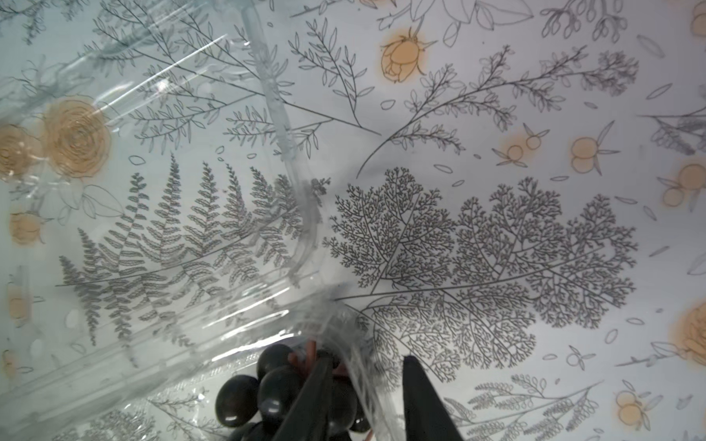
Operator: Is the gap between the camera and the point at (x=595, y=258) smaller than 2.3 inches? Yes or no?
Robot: no
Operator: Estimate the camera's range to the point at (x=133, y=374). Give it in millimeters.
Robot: about 154 millimeters
